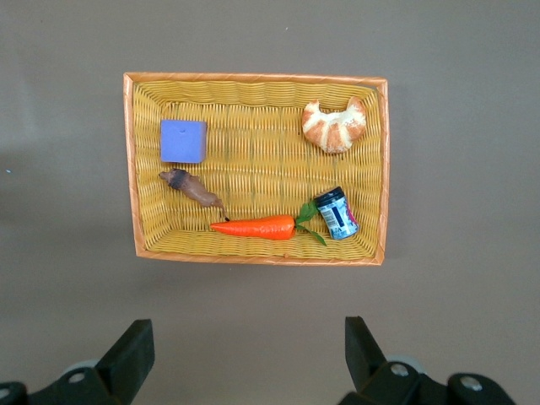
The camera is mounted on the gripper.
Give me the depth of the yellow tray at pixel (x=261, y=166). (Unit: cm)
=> The depth is 55.5 centimeters.
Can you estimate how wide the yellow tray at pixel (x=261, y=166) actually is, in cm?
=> Maybe 39.3 centimeters.
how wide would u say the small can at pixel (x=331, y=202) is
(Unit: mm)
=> About 41 millimeters, judging by the image.
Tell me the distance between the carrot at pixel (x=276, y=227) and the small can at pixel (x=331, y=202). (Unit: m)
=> It's about 0.098 meters.
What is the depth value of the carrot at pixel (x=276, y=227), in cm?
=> Roughly 53.8 centimeters.
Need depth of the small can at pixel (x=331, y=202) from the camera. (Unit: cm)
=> Approximately 51.5 centimeters.
